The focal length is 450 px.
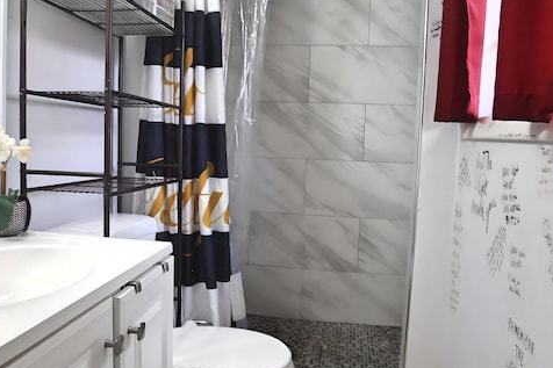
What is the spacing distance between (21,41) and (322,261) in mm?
1815

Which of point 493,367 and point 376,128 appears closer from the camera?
point 493,367

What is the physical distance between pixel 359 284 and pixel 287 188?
675mm

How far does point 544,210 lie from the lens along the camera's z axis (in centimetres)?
92

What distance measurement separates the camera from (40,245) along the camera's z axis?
3.65 ft

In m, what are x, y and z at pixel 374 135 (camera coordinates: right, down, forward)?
(0.53, -0.27, 2.45)

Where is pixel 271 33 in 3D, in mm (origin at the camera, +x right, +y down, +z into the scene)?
(-30, -833, 2476)

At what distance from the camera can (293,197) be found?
2.54m

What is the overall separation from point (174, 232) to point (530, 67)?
4.90 ft

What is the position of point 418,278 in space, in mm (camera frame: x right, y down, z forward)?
(561, 371, 1784)

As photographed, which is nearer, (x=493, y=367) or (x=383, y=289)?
(x=493, y=367)

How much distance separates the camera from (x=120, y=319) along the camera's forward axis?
0.89 metres

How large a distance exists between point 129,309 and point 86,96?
0.82 m

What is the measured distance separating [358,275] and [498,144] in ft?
4.77

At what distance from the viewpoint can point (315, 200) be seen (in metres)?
2.53

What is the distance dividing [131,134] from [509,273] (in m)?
1.59

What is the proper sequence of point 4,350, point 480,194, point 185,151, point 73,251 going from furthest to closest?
point 185,151
point 480,194
point 73,251
point 4,350

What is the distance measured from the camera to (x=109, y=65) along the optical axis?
1.36 m

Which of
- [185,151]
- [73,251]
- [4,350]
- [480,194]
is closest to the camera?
[4,350]

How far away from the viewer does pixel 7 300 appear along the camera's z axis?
0.99 m

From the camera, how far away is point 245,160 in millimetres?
2202

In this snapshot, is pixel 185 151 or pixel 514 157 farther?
pixel 185 151

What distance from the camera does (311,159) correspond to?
8.25 ft
